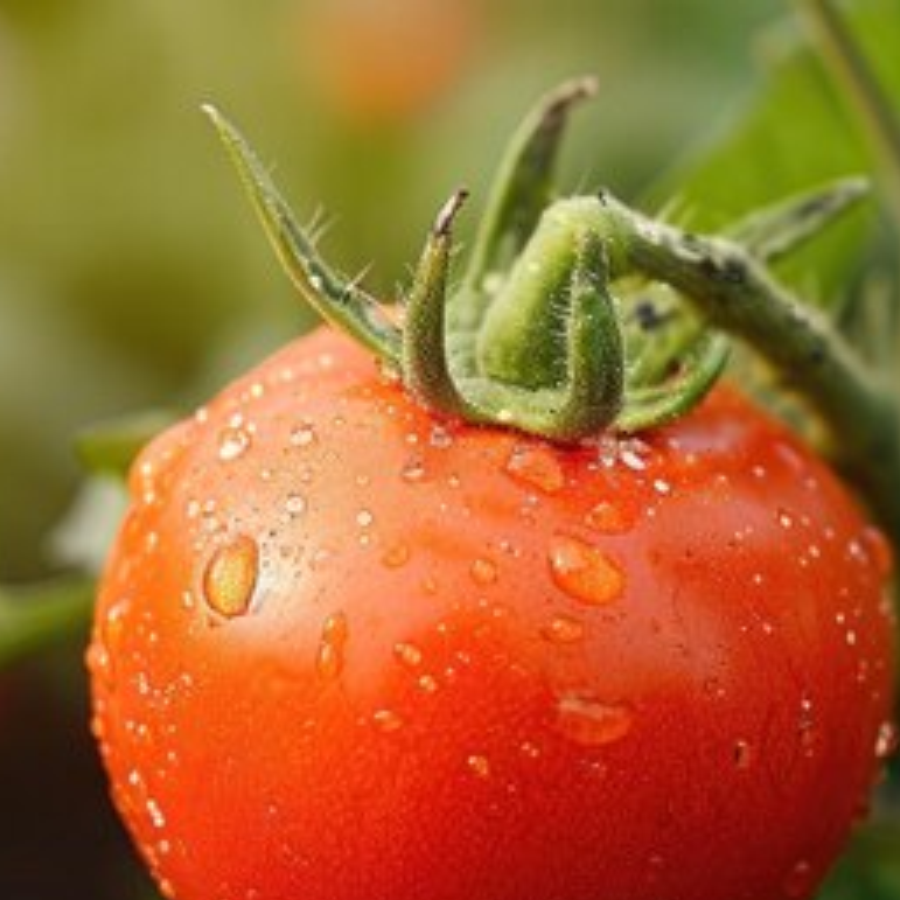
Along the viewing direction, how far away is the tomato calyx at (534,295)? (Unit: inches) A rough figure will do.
11 in.
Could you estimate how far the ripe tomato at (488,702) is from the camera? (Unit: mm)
283 mm.
